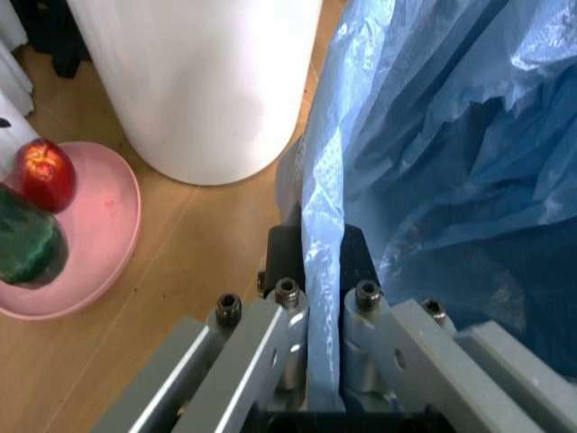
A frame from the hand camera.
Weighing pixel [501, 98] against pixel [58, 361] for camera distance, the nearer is pixel [501, 98].
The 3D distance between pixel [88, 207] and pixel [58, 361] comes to 168 mm.
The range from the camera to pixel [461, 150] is 198 mm.
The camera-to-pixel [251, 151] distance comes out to 468 mm.
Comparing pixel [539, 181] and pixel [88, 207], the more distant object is pixel [88, 207].
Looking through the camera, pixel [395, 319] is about 77 mm away.
